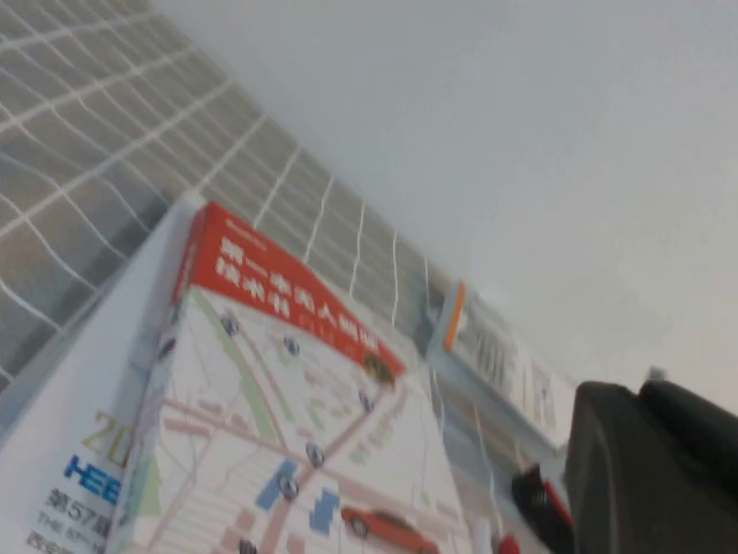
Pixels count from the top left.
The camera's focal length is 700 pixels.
Q1. Find out if the map-covered book near (276, 392) is farther than 440 millimetres from the camera
A1. nope

Q2. what's the real distance pixel (522, 247) to the map-covered book near (276, 392)
Roughly is fine.
A2. 525 millimetres

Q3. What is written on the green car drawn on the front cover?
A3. The car drawn there is orange-red, not green, and no writing can be made out on it.

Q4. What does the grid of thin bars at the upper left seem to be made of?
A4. Metal wire

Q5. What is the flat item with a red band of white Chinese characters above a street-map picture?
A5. A book

